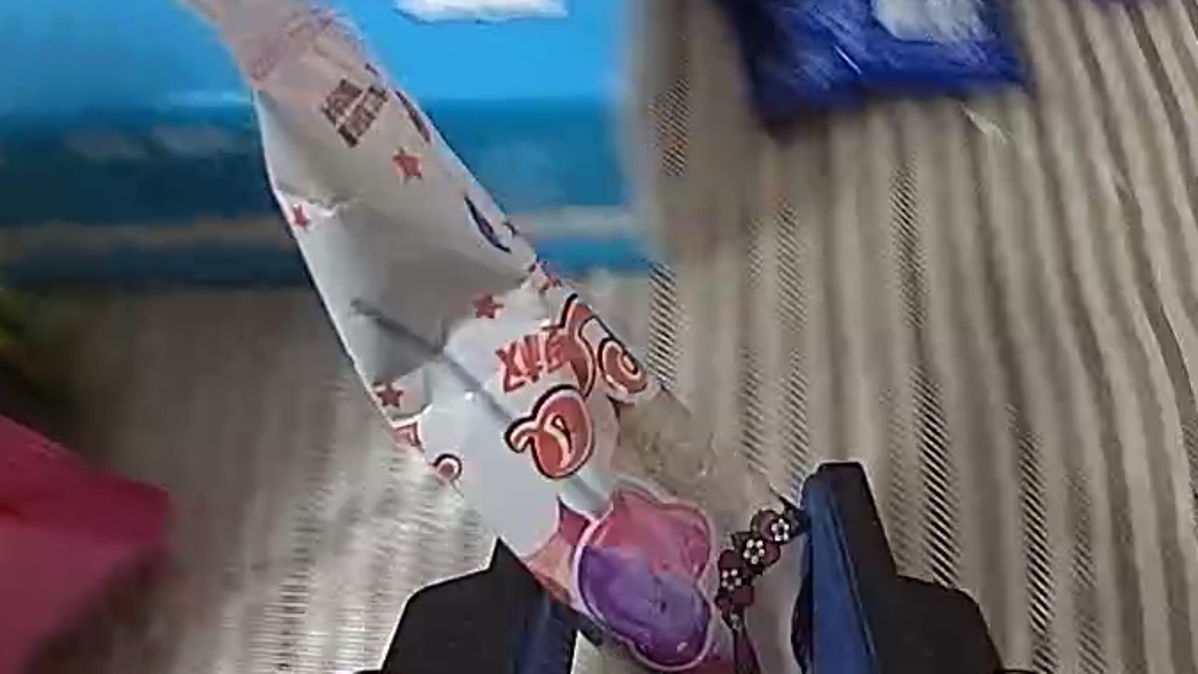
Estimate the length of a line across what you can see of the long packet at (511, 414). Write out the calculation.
Real span ≈ 2.2 cm
Opposite edges: (443, 475), (609, 330)
Span in pixels = √((609 - 443)² + (475 - 330)²) = 220 px
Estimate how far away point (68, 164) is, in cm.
18.3
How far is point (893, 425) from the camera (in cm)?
18.7
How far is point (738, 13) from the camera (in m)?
0.253
